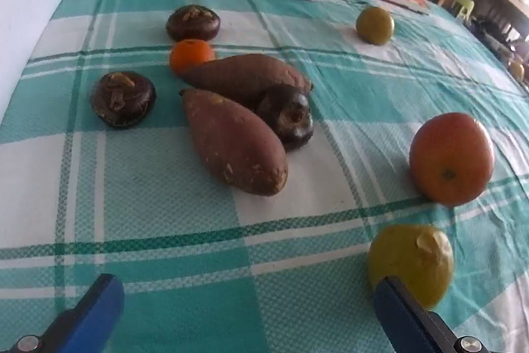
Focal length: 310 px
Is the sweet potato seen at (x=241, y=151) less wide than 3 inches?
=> yes
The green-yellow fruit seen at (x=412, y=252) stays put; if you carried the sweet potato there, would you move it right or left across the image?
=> right
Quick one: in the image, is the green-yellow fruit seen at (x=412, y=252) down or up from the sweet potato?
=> down
